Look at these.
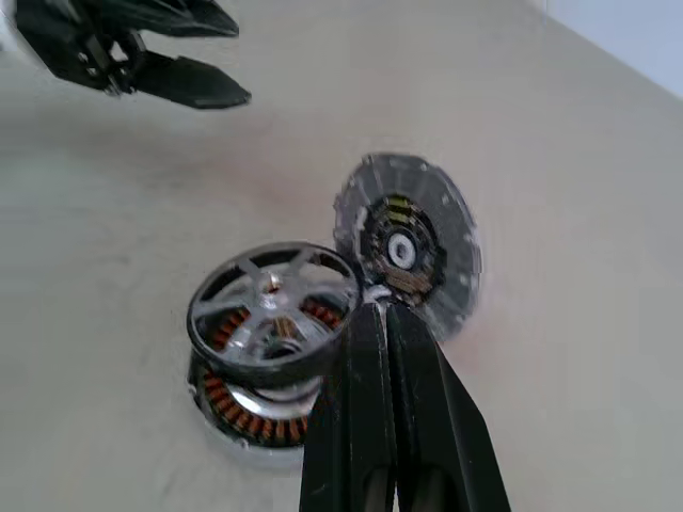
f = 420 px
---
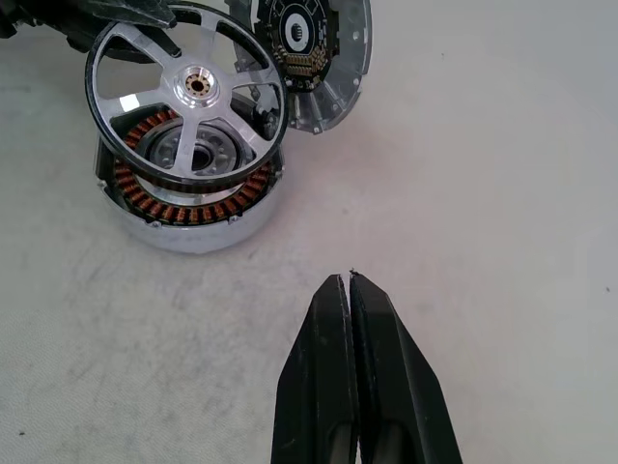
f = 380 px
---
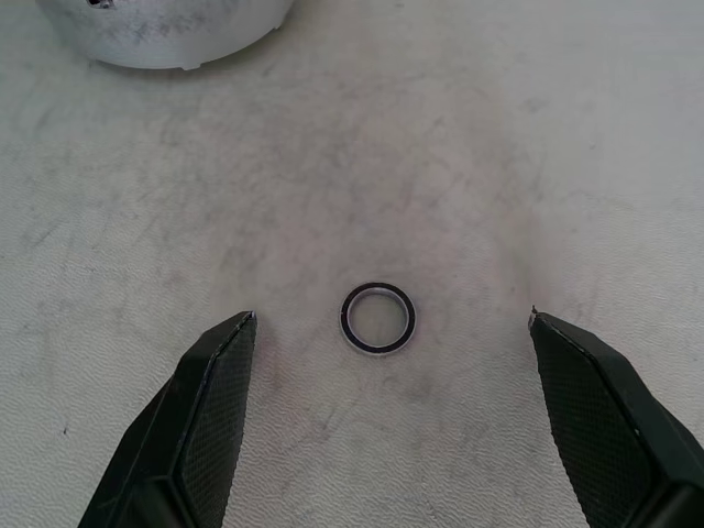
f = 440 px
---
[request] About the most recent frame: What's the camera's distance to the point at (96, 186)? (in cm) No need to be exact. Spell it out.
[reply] thirteen centimetres
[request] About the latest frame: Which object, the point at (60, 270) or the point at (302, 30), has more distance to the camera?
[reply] the point at (302, 30)
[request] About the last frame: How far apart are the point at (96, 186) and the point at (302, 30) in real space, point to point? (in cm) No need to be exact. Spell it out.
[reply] nine centimetres
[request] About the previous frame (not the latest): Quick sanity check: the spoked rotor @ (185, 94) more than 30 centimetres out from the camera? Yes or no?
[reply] no
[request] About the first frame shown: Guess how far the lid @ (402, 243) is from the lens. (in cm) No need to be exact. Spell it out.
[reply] nineteen centimetres
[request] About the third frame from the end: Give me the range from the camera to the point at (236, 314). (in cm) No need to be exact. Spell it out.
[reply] twenty-one centimetres
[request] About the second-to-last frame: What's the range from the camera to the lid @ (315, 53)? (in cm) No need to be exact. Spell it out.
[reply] seventeen centimetres
